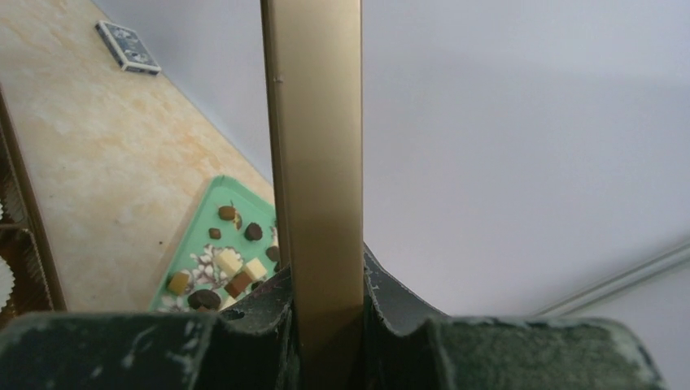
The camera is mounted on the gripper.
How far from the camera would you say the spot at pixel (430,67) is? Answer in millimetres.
574 mm or so.

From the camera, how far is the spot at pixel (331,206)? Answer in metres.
0.075 m or so.

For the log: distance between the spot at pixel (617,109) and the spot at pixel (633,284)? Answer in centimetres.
About 34.2 cm, straight-line.

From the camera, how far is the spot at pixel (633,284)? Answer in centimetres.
Close to 65.9 cm.

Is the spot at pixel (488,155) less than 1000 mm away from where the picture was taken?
yes

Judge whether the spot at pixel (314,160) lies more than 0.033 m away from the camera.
yes

